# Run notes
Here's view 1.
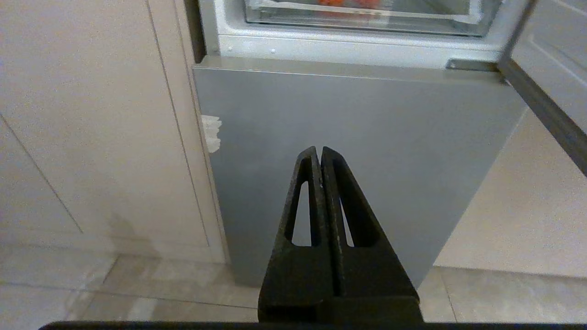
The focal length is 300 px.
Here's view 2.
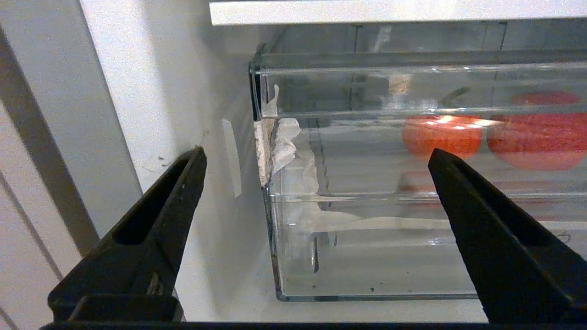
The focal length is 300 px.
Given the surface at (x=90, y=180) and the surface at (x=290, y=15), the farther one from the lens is the surface at (x=90, y=180).
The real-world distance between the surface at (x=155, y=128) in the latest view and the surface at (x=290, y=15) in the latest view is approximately 7.1 cm.
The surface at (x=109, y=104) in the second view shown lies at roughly 12.0 cm from the camera.
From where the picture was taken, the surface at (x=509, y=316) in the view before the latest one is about 97.7 cm away.
